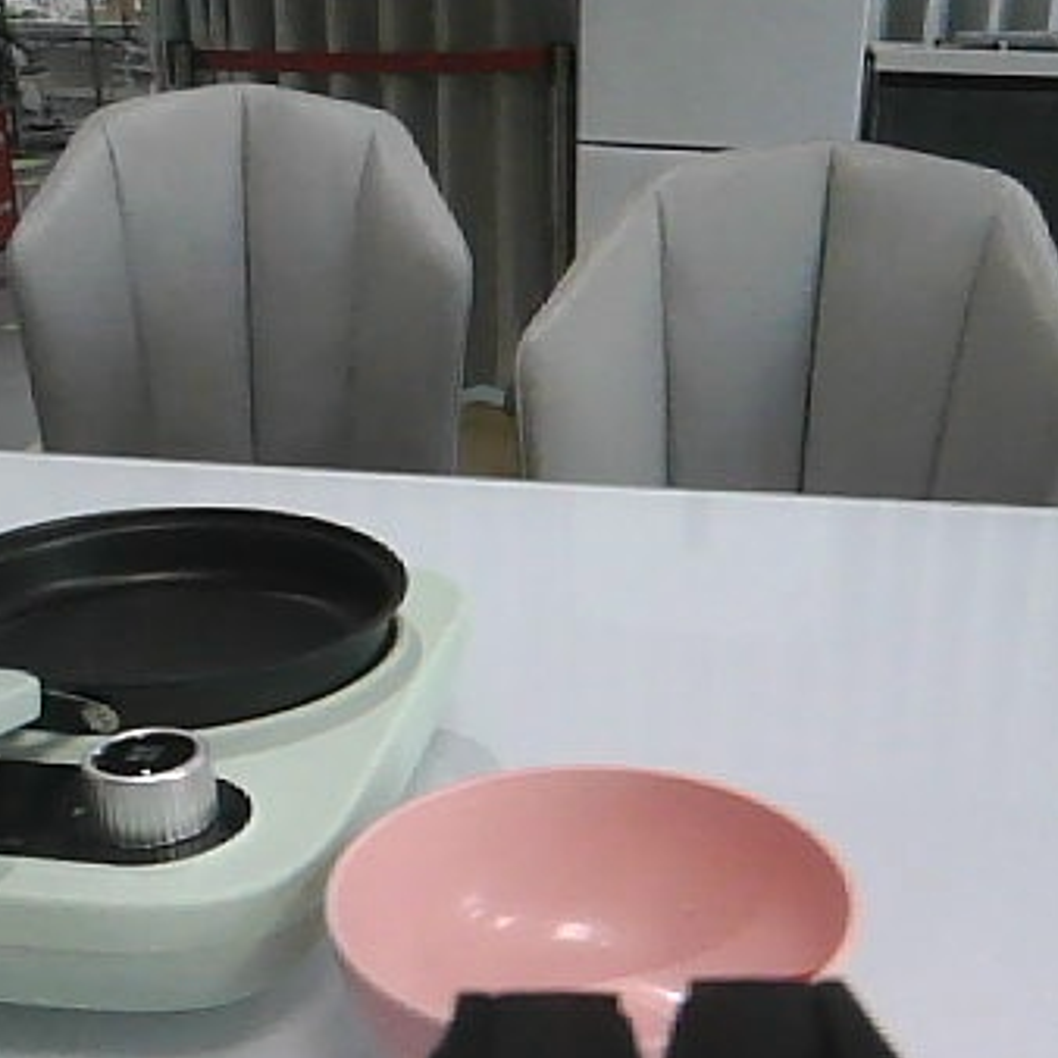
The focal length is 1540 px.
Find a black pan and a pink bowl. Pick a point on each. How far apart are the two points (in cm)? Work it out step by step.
Black pan: pixel (164, 615), depth ~ 55.4 cm
Pink bowl: pixel (533, 881), depth ~ 43.6 cm
Offset in the image plane ~ 16.0 cm
Depth offset = 55.4 - 43.6 = 11.8 cm
Total distance = sqrt(offset in the image plane**2 + depth offset**2) = sqrt(16.0**2 + 11.8**2) = 19.9 cm
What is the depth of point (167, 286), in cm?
174.3
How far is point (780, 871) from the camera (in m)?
0.422
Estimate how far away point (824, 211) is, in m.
1.342
